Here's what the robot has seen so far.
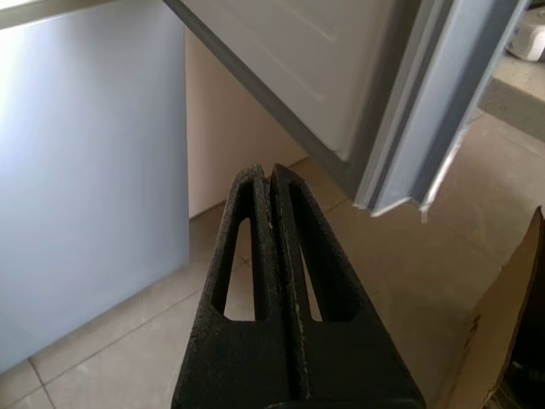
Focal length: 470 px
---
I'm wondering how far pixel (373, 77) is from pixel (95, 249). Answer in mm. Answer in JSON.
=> {"result_mm": 812}
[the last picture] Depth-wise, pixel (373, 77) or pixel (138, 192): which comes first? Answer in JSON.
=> {"result": "pixel (373, 77)"}
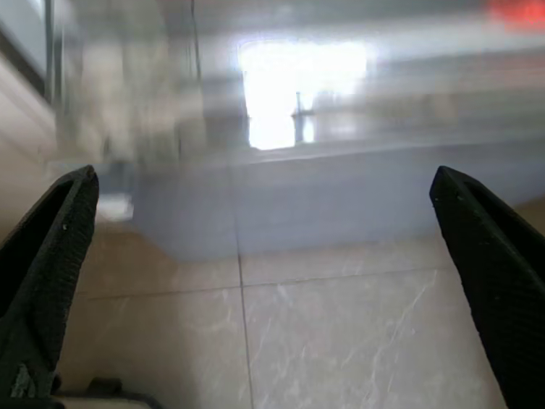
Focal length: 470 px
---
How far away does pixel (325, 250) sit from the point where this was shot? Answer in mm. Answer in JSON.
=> {"result_mm": 1143}
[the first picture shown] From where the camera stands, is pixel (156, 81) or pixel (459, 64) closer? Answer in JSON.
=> {"result": "pixel (459, 64)"}
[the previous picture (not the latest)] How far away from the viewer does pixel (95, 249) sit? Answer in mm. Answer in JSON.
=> {"result_mm": 991}
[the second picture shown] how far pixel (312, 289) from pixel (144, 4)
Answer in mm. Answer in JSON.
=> {"result_mm": 897}
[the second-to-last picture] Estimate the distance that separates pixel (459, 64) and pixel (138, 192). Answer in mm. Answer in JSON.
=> {"result_mm": 780}
